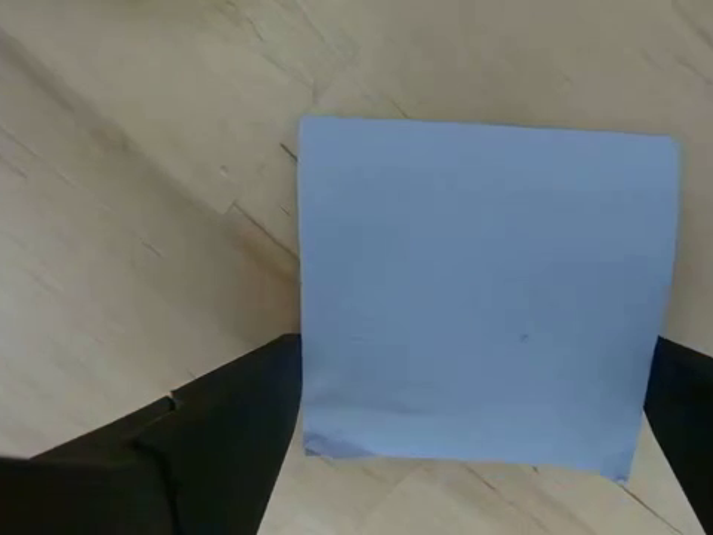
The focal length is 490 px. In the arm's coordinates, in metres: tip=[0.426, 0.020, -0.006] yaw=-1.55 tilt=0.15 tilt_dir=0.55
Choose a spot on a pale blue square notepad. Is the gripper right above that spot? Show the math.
Pale blue square notepad: at (487, 290)
Where the gripper would land: (475, 353)
Offset right in the picture ≈ 0.002 m
Offset up in the picture ≈ 0.016 m
Picture right, in the arm's axes = (cos(yaw), sin(yaw)) = (cos(-1.55), sin(-1.55)) = (0.021, -1.000)
Picture up, in the arm's axes = (-sin(yaw), cos(yaw)) = (1.000, 0.021)
Move = offset right × picture right + offset up × picture up = 0.002 × (0.021, -1.000) + 0.016 × (1.000, 0.021) = (0.016, -0.002) m
New position = tip + move = (0.426, 0.020) + (0.016, -0.002) = (0.442, 0.018) m
Distance to move = √(0.016² + (-0.002)²) = 0.016 m
Lined up (within 0.02 m)? 0.016 < 0.02, so yes
